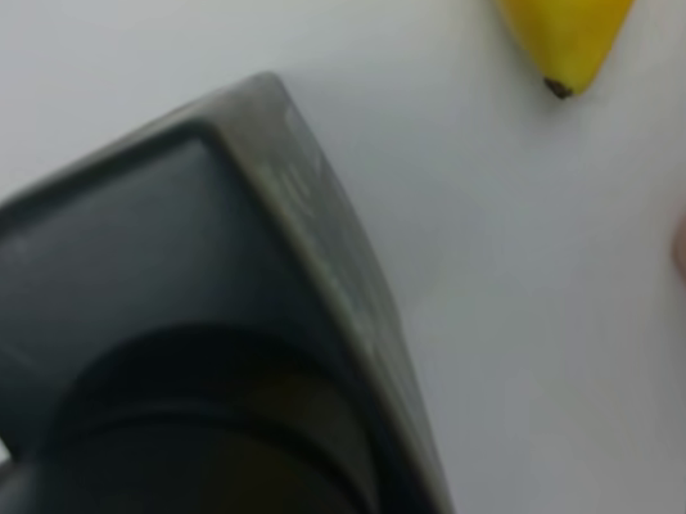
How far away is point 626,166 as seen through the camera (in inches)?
6.85

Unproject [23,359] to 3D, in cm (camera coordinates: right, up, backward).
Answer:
(-3.0, -1.0, -7.5)

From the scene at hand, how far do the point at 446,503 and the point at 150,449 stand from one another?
0.151 ft

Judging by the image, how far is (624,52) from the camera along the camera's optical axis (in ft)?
0.548

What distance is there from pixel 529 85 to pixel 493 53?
0.011 meters

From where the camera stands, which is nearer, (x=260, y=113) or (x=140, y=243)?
(x=140, y=243)

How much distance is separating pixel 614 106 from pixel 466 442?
8.7 cm

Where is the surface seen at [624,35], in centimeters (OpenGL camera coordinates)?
(6.0, 4.7, -16.6)

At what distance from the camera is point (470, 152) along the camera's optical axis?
6.75 inches

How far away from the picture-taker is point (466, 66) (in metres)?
0.166

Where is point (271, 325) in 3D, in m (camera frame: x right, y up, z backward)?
(-0.007, -0.007, -0.076)

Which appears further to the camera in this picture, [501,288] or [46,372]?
[501,288]

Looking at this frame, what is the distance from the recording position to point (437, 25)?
0.537ft

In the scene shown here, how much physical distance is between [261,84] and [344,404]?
0.080 metres

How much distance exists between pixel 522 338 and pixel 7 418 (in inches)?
5.20

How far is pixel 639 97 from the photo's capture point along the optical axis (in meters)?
0.170

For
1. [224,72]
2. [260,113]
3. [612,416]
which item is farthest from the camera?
[612,416]

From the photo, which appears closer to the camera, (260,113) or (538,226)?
(260,113)

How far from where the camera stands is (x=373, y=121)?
0.553 ft

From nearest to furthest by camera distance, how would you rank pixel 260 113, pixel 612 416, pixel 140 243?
pixel 140 243 < pixel 260 113 < pixel 612 416

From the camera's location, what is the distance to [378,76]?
0.166 meters

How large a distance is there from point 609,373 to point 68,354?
0.482 ft

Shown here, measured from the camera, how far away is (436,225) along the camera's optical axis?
6.92 inches
